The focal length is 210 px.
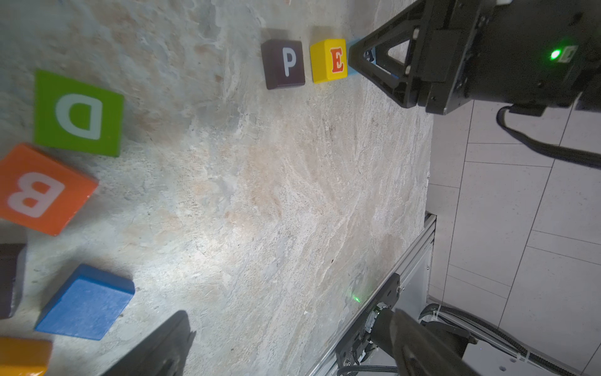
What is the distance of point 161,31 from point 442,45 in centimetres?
17.5

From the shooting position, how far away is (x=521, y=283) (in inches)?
19.09

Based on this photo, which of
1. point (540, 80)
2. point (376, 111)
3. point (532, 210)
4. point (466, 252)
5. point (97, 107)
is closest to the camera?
point (97, 107)

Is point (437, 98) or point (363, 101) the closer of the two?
point (437, 98)

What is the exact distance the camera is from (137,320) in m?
0.142

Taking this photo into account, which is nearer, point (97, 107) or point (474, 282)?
point (97, 107)

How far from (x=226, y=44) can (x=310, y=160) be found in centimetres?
11.5

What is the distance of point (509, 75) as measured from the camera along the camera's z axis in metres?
0.135

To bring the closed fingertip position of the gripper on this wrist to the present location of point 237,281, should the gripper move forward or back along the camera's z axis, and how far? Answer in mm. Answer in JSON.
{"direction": "forward", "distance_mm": 94}

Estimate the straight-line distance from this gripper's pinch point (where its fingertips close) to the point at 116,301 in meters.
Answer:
0.103

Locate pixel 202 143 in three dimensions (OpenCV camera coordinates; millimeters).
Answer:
(-61, -35, 145)

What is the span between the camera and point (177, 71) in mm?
127

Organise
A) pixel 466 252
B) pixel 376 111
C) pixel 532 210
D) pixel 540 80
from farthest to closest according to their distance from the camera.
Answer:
pixel 466 252, pixel 532 210, pixel 376 111, pixel 540 80

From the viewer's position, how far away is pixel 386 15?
0.798ft

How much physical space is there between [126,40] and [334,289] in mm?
313

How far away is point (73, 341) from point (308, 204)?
19.4 centimetres

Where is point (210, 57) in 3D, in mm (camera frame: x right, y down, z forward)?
(-53, -86, 137)

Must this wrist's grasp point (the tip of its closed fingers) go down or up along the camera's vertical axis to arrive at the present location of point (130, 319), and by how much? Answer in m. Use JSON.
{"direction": "down", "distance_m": 0.025}

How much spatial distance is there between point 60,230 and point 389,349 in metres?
0.451

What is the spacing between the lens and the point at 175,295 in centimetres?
15.6

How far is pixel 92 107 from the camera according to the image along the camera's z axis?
9.7 cm

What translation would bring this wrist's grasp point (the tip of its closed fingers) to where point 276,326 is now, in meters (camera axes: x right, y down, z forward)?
(-0.017, 0.085, 0.142)

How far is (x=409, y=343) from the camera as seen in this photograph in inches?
3.03

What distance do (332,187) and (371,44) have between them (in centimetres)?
13.5

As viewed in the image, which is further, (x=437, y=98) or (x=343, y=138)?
(x=343, y=138)

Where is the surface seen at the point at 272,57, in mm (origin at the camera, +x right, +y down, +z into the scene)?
(-14, -96, 153)

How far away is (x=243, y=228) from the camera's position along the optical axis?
182 millimetres
